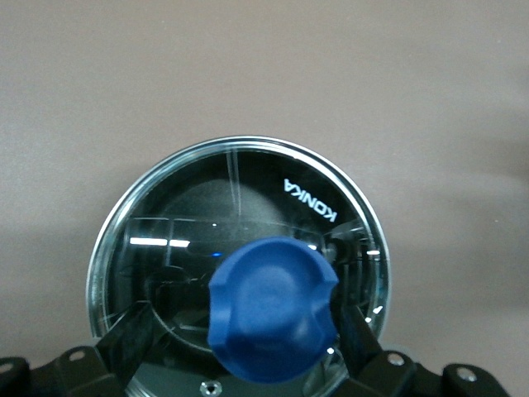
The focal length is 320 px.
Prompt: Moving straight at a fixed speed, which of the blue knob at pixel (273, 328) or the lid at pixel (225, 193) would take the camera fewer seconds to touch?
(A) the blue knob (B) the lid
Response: A

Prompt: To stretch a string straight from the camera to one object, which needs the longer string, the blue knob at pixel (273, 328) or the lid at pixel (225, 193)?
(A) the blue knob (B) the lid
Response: B

